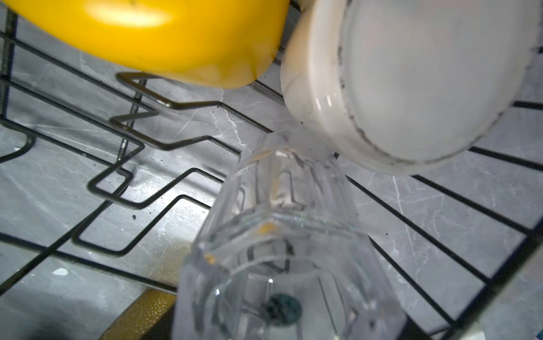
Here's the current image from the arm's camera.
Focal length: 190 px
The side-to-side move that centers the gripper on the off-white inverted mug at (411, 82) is 40 millimeters right.
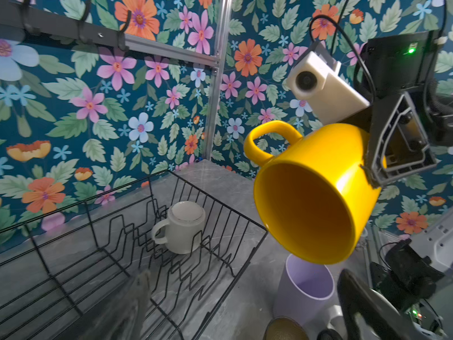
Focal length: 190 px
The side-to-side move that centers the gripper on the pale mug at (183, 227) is 126 millimeters left.
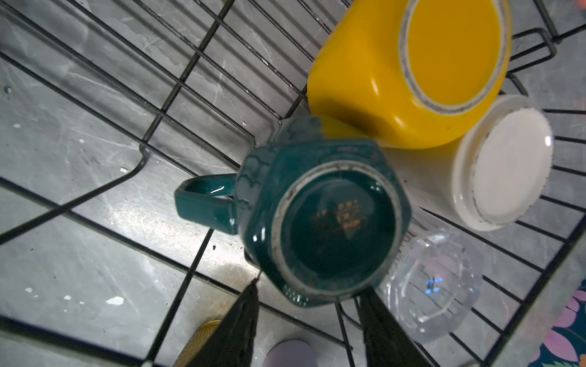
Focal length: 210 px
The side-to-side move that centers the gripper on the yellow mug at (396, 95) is 37 millimeters right.
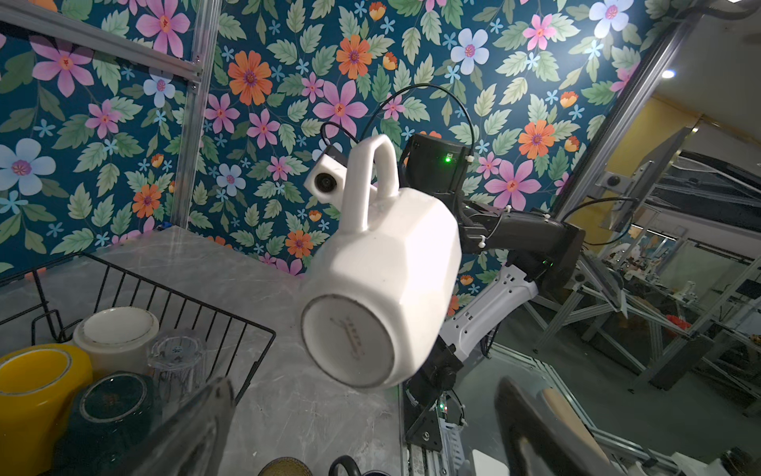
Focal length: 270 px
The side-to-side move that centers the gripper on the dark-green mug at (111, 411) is 229 millimeters left.
